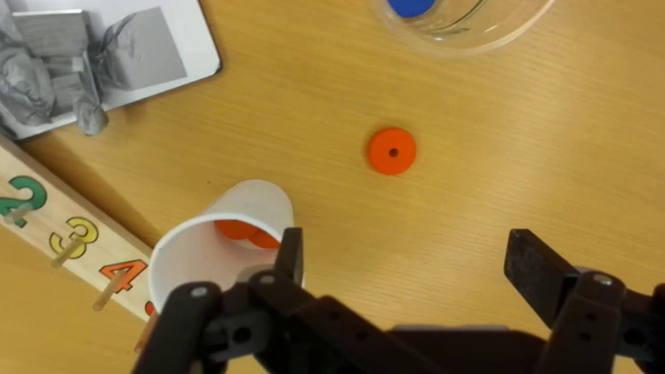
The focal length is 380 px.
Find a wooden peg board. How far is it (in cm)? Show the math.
Location: (65, 217)
Edge pixels: (50, 257), (91, 204)
Apparent size = √((91 − 50)² + (257 − 204)²) = 67 px
Actual size ≈ 5.4 cm
Distance = focal length × actual size / apparent size = 380 × 5.4 / 67 = 30.6 cm
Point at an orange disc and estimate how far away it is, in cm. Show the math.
Location: (391, 143)
Edge pixels: (369, 151), (415, 151)
Apparent size = 415 − 369 = 46 px
Actual size ≈ 3.6 cm
Distance = focal length × actual size / apparent size = 380 × 3.6 / 46 = 29.7 cm
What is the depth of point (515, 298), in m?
0.35
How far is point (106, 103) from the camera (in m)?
0.28
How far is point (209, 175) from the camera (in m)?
0.30
